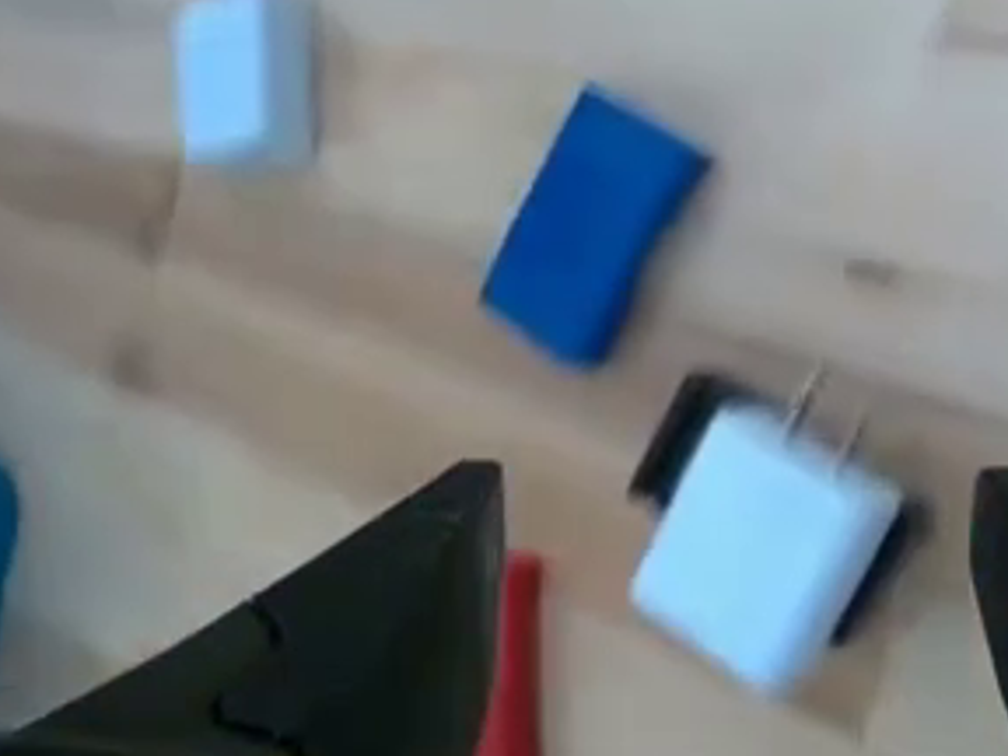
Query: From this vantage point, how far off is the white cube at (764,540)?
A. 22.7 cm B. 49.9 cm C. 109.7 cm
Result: A.
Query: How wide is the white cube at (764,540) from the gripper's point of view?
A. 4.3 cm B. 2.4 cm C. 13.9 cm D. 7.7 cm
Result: A.
